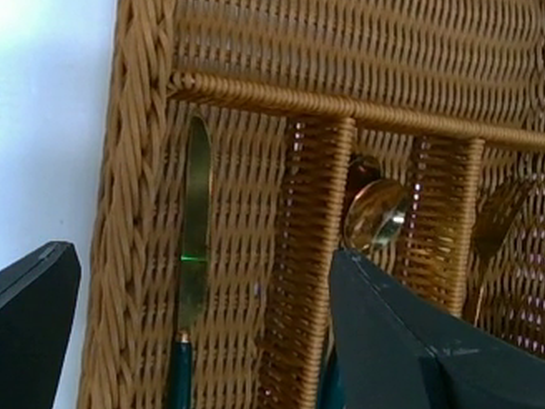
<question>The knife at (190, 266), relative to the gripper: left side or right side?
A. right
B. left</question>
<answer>B</answer>
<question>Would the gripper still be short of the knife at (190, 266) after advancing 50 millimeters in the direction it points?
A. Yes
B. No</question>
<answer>A</answer>
